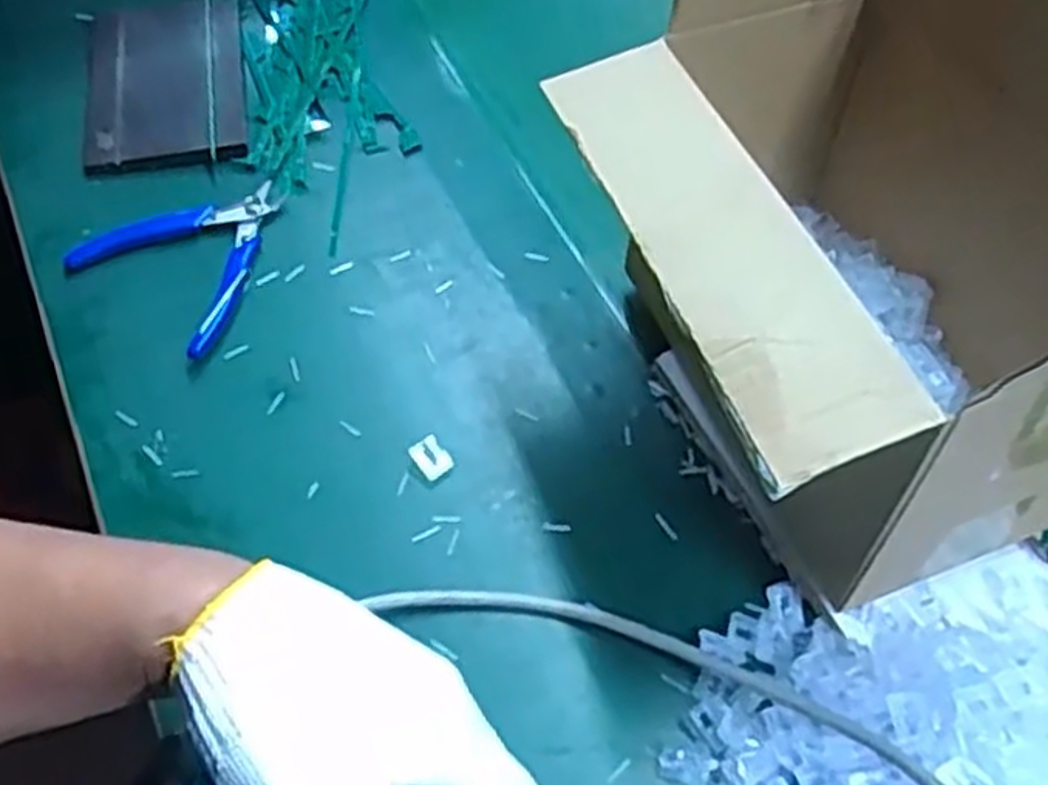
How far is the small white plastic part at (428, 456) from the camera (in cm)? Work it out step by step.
Opposite edges: (418, 441), (443, 477)
Real span parallel to the image plane ~ 2.3 cm
Span in the image = sqrt((443 - 418)**2 + (477 - 441)**2) = 44 px
Focal length ~ 1040 px
Depth = focal length * real span / span in the image = 1040 * 2.3 / 44 = 54.4 cm
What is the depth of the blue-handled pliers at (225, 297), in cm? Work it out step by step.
Opposite edges: (63, 269), (280, 203)
Real span parallel to the image plane ~ 13.2 cm
Span in the image = sqrt((280 - 63)**2 + (269 - 203)**2) = 227 px
Depth = focal length * real span / span in the image = 1040 * 13.2 / 227 = 60.5 cm
